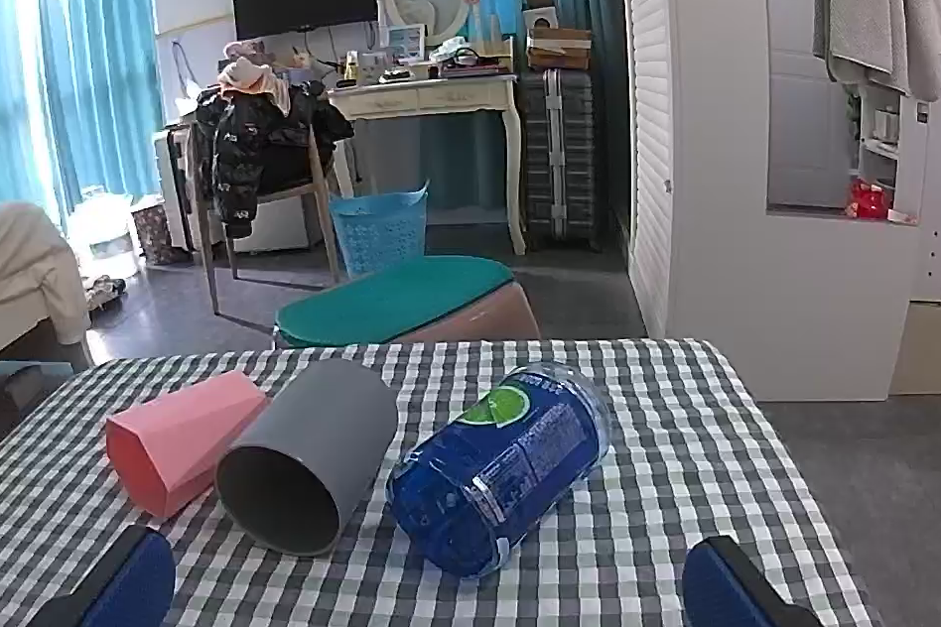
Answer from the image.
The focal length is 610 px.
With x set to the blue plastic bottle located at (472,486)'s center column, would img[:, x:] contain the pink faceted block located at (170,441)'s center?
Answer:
no
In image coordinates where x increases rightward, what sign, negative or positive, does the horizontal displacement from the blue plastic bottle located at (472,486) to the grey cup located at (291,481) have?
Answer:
negative
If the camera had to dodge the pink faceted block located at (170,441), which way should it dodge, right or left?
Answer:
right
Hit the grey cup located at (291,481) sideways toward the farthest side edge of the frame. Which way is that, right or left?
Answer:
right
